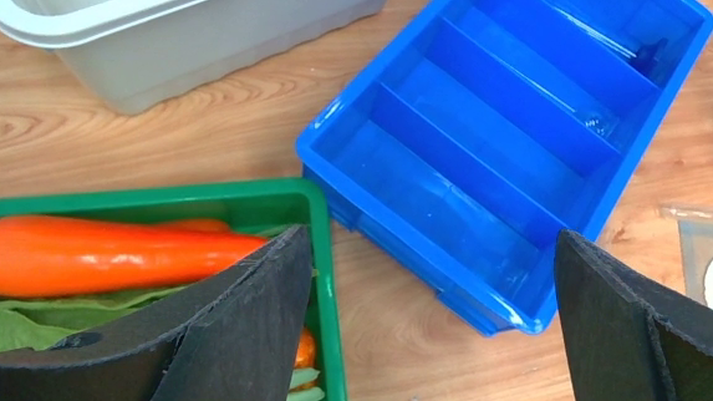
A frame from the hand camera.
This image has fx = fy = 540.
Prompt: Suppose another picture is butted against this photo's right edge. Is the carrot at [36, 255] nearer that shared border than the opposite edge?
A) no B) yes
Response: A)

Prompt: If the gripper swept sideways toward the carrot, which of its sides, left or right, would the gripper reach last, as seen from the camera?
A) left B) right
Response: A)

